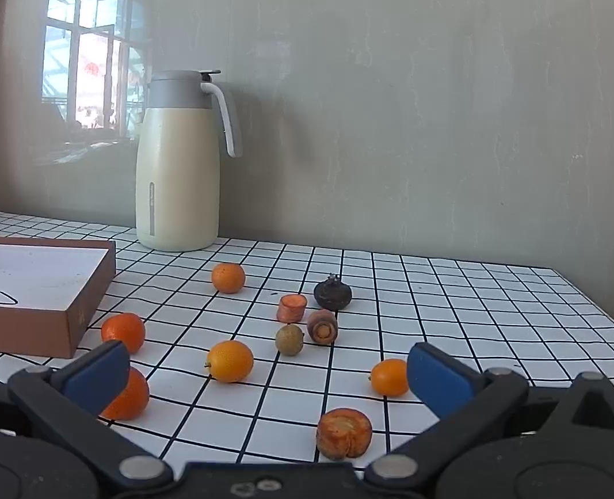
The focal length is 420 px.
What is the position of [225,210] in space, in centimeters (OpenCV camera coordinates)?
(-14.5, -6.9, 75.0)

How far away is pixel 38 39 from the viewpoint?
0.699 m

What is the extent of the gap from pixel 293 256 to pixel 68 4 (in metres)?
0.695

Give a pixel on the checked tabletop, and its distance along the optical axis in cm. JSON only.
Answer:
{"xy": [481, 313], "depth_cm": 49.6}

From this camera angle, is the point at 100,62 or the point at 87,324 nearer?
the point at 87,324

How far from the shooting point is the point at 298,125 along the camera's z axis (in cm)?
70.0

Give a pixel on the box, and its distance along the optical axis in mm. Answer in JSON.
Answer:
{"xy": [73, 313], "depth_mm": 336}

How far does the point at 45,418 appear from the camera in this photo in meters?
0.062

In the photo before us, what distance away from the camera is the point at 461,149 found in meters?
0.680

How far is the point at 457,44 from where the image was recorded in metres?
0.634

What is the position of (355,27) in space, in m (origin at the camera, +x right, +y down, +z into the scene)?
(0.087, -0.370, 0.647)

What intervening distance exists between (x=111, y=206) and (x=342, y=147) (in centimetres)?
45.4

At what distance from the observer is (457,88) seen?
0.654m

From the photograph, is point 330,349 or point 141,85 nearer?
point 330,349

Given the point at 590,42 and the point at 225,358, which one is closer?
the point at 225,358

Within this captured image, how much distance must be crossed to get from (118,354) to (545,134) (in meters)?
0.757

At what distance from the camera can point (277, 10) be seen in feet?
2.139

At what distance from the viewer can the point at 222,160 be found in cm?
72.8

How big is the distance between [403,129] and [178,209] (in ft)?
1.260
